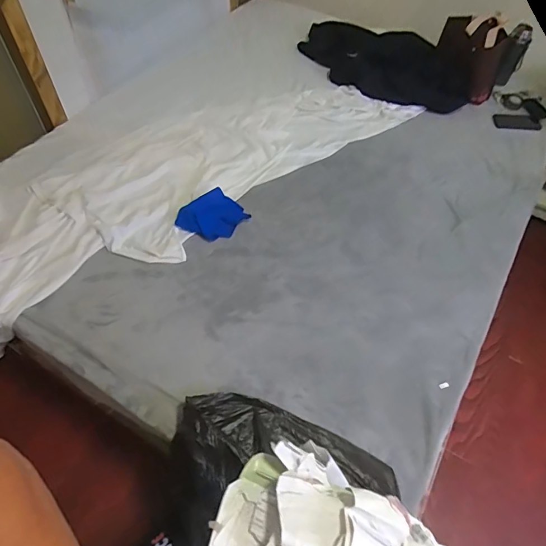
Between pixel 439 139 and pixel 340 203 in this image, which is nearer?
pixel 340 203

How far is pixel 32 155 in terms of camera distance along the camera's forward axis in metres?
1.388

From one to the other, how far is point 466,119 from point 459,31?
0.321 metres

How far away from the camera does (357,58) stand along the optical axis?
1750 millimetres

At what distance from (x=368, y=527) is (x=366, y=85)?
1.679 meters

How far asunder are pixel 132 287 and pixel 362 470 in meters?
0.707

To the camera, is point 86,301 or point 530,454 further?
point 530,454

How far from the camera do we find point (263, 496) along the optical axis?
0.549 m

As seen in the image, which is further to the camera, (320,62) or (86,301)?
(320,62)

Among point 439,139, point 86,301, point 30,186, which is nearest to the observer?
point 86,301

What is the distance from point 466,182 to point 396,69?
2.016 feet

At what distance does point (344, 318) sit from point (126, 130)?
39.91 inches

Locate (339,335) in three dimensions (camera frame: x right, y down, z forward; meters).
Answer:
(0.168, 0.158, 1.056)

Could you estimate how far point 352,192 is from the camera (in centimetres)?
136.9

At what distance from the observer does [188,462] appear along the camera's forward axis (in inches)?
47.50

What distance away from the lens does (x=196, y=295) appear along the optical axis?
111.1cm

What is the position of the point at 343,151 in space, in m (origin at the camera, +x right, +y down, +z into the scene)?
(0.250, -0.433, 1.501)

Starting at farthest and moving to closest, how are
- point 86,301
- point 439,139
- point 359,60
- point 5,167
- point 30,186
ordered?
point 359,60 → point 439,139 → point 5,167 → point 30,186 → point 86,301

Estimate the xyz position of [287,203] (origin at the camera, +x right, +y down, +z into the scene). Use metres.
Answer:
(0.047, -0.218, 1.332)

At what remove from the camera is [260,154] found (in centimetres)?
145.8

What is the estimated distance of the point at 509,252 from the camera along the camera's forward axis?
1259 millimetres

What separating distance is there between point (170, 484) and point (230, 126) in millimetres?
1182

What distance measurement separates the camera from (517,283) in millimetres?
1777
